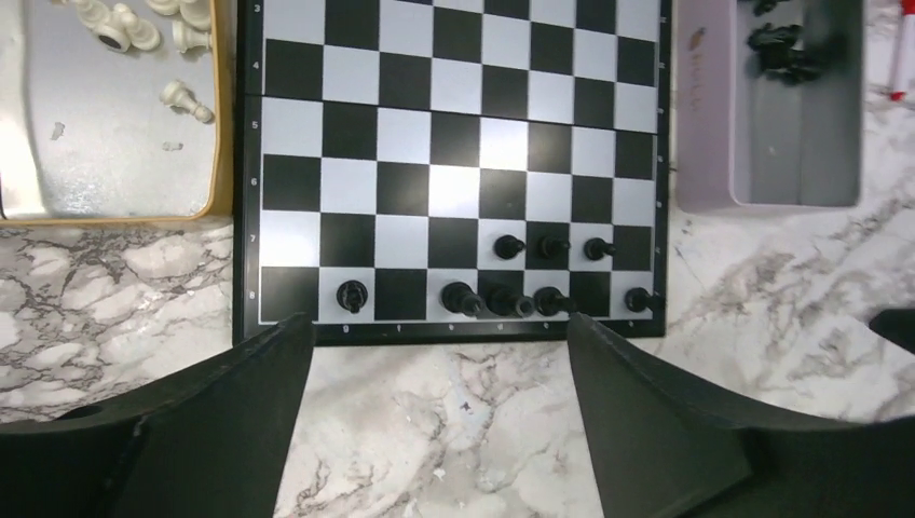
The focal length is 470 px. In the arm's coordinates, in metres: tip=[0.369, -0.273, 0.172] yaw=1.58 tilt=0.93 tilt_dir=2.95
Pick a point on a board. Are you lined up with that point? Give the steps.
Board: at (455, 123)
Where the gripper would land, going straight down: (389, 302)
Offset right in the picture ≈ 0.040 m
Offset up in the picture ≈ 0.109 m
Picture right, in the arm's axes = (cos(yaw), sin(yaw)) = (cos(1.58), sin(1.58)) = (-0.009, 1.000)
Picture up, in the arm's axes = (-sin(yaw), cos(yaw)) = (-1.000, -0.009)
Move = offset right × picture right + offset up × picture up = 0.040 × (-0.009, 1.000) + 0.109 × (-1.000, -0.009) = (-0.109, 0.039) m
Goal = tip + move = (0.369, -0.273) + (-0.109, 0.039) = (0.260, -0.234) m
Distance to move = √((-0.109)² + 0.039²) = 0.116 m
Lined up (within 0.02 m)? 0.116 ≥ 0.02, so no
